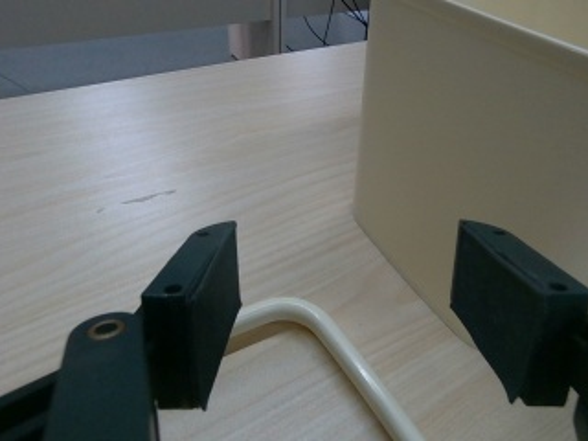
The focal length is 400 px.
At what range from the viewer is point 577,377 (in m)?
0.065

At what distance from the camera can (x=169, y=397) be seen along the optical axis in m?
0.074

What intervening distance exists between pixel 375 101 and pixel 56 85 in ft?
6.715

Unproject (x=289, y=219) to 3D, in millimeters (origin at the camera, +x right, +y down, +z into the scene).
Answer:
(-3, -1, 267)

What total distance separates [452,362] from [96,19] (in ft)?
5.254

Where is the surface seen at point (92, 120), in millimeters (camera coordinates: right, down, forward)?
(-175, -88, 357)

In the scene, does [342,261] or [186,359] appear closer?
[186,359]

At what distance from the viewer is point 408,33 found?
0.167 metres

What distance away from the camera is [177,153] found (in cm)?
32.1

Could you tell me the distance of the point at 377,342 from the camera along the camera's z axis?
200 mm

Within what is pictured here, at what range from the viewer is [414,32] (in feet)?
0.537

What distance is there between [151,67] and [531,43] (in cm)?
217.0

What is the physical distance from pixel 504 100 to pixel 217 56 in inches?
88.36

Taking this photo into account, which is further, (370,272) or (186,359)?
(370,272)

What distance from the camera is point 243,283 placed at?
0.745ft

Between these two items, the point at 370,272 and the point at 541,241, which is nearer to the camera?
the point at 541,241

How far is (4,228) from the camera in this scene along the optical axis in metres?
0.256
